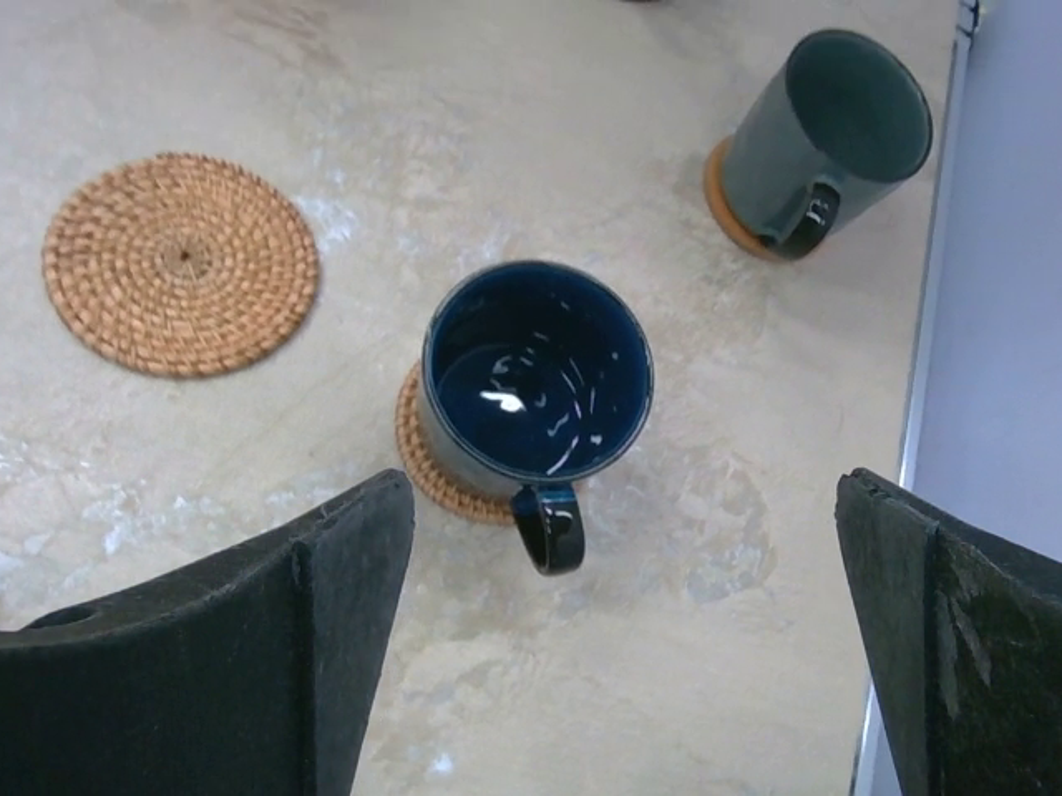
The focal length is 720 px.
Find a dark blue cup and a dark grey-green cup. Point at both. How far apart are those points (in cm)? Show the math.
Dark blue cup: at (538, 360), depth ~ 34.7 cm
Dark grey-green cup: at (855, 83), depth ~ 38.9 cm
Difference across the image ~ 22.6 cm
Depth difference = 38.9 - 34.7 = 4.2 cm
Total distance = sqrt(difference across the image**2 + depth difference**2) = sqrt(22.6**2 + 4.2**2) = 23.0 cm
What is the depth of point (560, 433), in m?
0.355
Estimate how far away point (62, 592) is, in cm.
27.9
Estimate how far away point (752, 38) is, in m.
0.482
